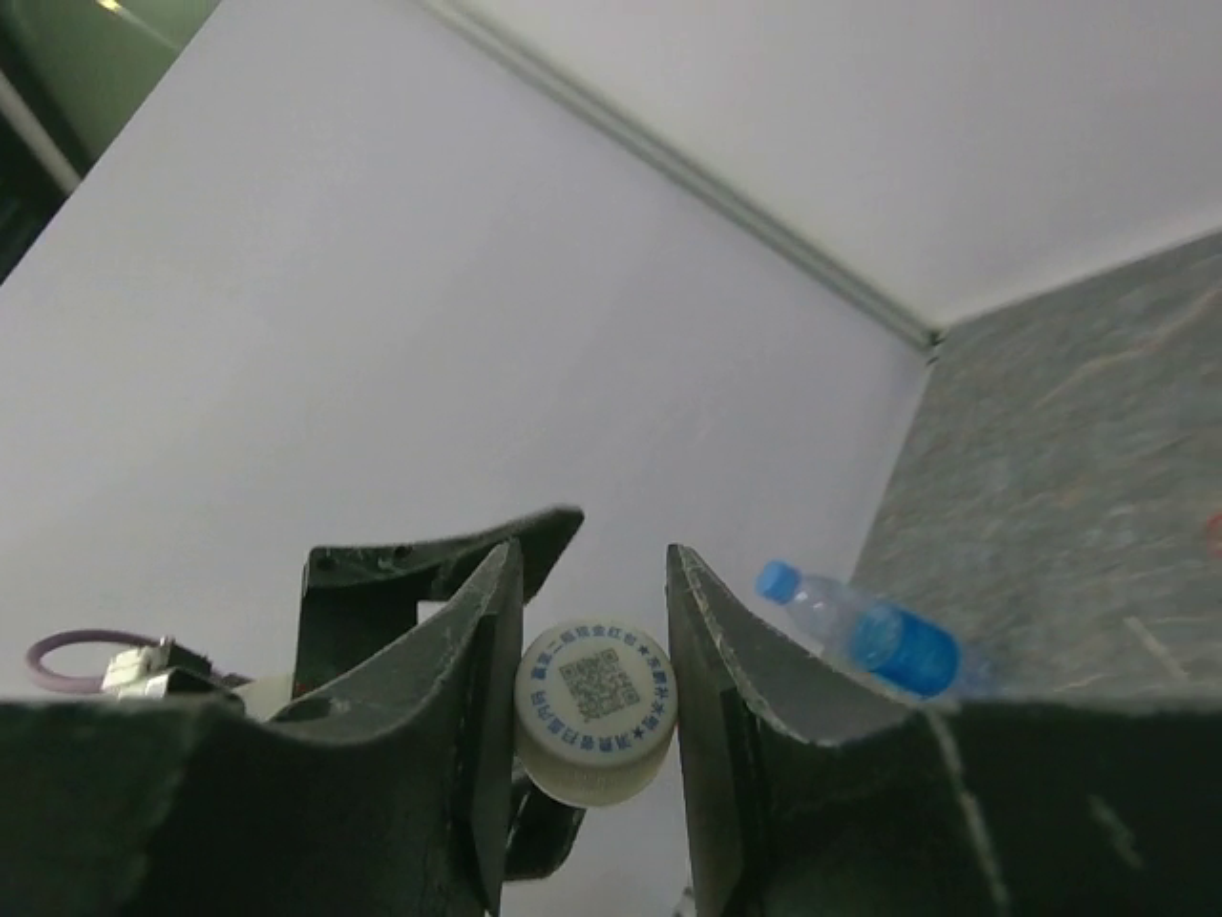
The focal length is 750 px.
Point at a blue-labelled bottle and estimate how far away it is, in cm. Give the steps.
Location: (863, 631)
Edge pixels: (861, 668), (887, 603)
Apparent size = sqrt((887 - 861)**2 + (668 - 603)**2) = 70 px
Physical size ~ 5.8 cm
Depth = focal length * physical size / apparent size = 750 * 5.8 / 70 = 62.1 cm
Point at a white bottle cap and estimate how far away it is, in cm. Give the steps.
Location: (596, 702)
Edge pixels: (595, 621), (595, 805)
Apparent size = 805 - 621 = 184 px
Physical size ~ 2.7 cm
Depth = focal length * physical size / apparent size = 750 * 2.7 / 184 = 11.0 cm
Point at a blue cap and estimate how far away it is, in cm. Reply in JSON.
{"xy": [778, 581], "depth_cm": 59.1}
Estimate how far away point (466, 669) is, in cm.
9.1
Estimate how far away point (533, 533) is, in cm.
31.0
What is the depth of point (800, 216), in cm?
93.9
